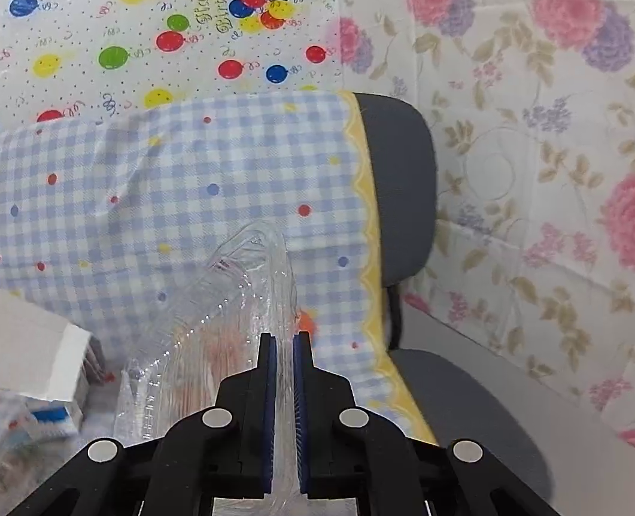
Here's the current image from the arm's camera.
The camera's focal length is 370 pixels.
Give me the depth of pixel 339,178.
Looks like 0.47 m.
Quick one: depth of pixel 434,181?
Roughly 0.50 m from the viewpoint.
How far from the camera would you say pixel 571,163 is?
The depth is 0.39 m.
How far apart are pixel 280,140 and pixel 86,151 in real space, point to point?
It's about 0.25 m.
